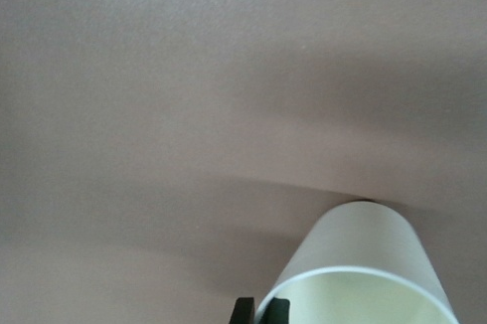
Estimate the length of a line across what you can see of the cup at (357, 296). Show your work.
Actual size ≈ 6.0 cm
Endpoints: (273, 287), (450, 307)
Size in pixels = √((450 − 273)² + (307 − 287)²) = 178 px
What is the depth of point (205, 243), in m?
0.222
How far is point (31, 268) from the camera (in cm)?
24.1
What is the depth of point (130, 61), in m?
0.189
